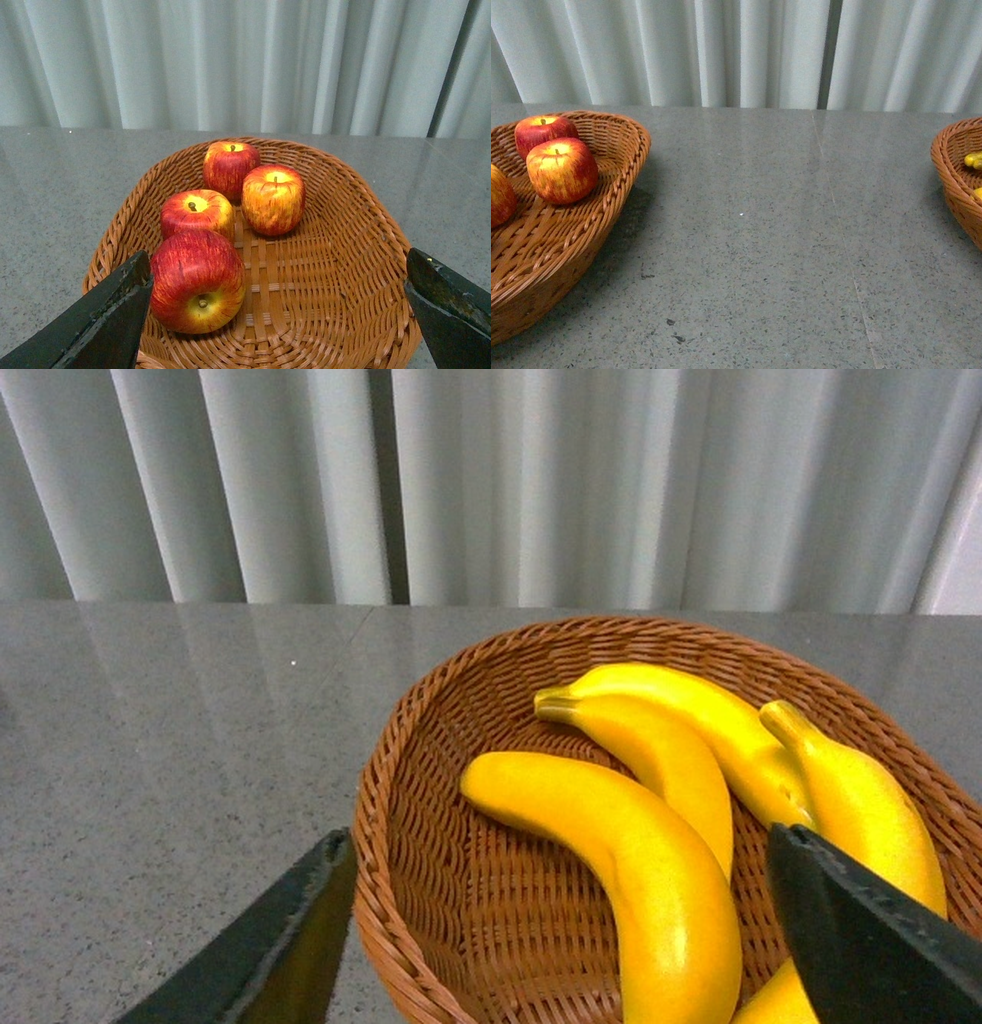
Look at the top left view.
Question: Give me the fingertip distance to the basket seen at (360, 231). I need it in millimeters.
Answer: Around 205 mm to the basket seen at (360, 231).

